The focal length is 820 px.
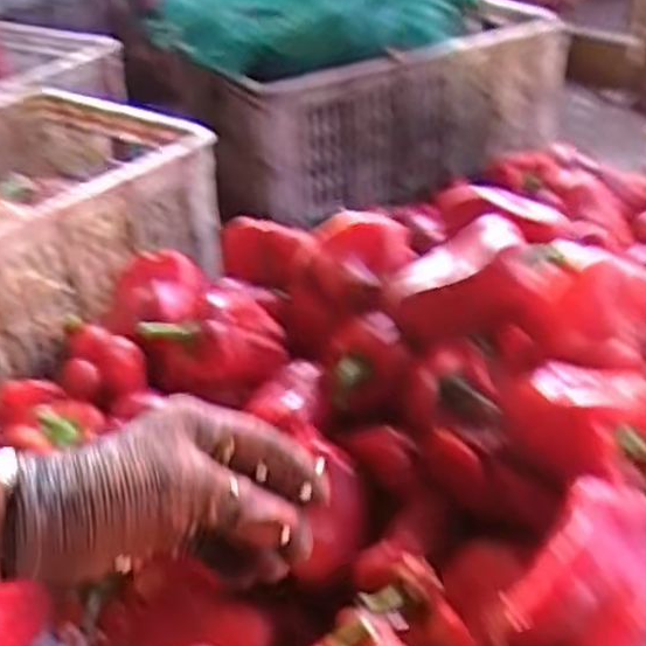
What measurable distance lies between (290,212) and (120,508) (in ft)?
2.703

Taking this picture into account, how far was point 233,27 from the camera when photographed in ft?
3.349

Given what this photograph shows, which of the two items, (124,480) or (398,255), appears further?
(398,255)

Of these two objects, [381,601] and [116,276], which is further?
[116,276]

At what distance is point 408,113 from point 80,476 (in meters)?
0.901

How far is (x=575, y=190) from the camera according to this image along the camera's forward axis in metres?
0.993

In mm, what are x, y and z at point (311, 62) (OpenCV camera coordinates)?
(-16, -358, 1125)

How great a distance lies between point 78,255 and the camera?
820 millimetres

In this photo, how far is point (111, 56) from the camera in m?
1.182

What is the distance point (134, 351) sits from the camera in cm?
74.3

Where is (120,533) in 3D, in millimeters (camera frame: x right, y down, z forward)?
(-87, 90, 355)

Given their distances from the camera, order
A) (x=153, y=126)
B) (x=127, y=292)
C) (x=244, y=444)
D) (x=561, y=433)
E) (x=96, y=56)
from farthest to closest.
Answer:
(x=96, y=56)
(x=153, y=126)
(x=127, y=292)
(x=561, y=433)
(x=244, y=444)

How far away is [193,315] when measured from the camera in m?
0.769

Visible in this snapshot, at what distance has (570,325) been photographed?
64.7 centimetres

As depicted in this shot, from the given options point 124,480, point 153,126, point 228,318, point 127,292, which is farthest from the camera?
point 153,126

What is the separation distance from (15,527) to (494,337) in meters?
0.419

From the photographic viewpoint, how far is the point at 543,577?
0.487 meters

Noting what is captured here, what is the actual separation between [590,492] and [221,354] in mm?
351

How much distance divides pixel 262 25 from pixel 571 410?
0.735 m

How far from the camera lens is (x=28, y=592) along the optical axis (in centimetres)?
67.1

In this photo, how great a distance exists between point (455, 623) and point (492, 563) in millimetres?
47

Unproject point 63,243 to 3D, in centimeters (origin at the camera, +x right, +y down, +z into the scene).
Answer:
(-25.2, -7.7, 79.4)

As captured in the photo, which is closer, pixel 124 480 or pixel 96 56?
pixel 124 480
